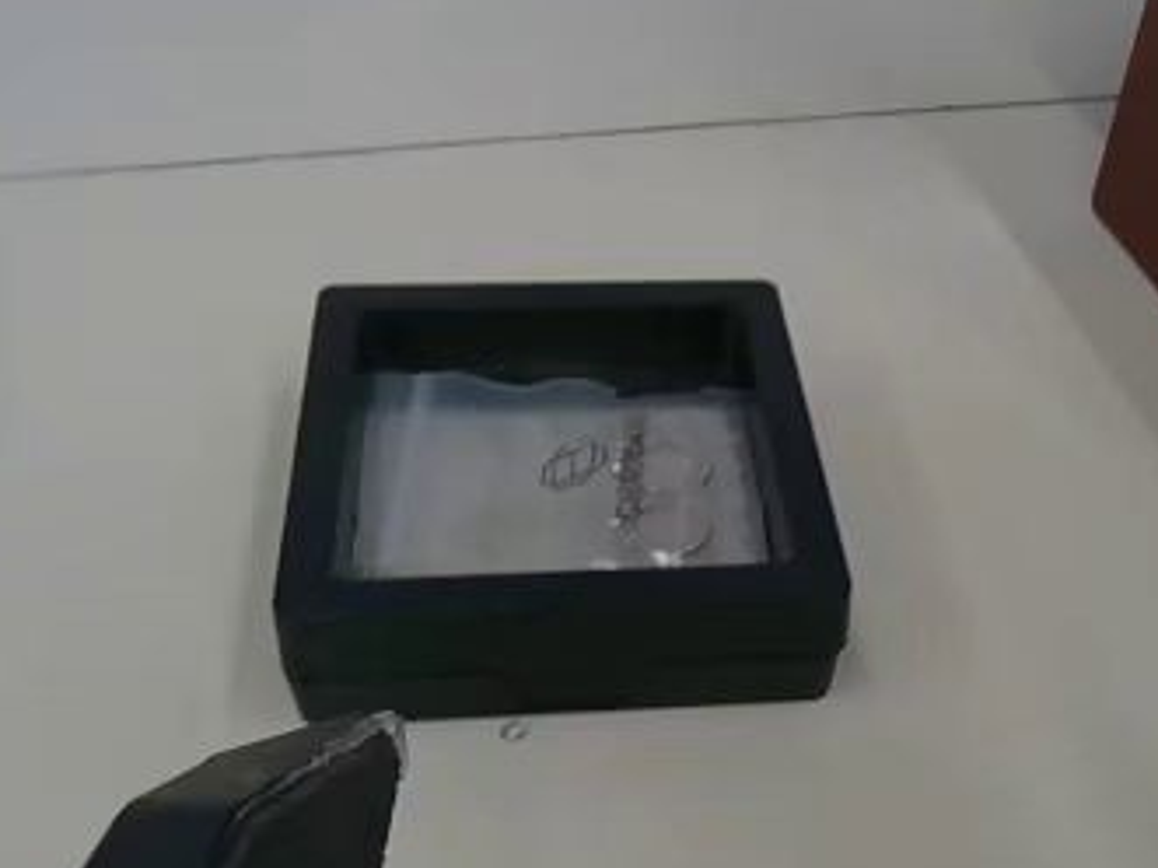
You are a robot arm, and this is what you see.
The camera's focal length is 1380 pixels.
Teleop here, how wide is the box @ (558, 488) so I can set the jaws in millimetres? 69 mm wide.
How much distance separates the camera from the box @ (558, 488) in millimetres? That's 195 mm.
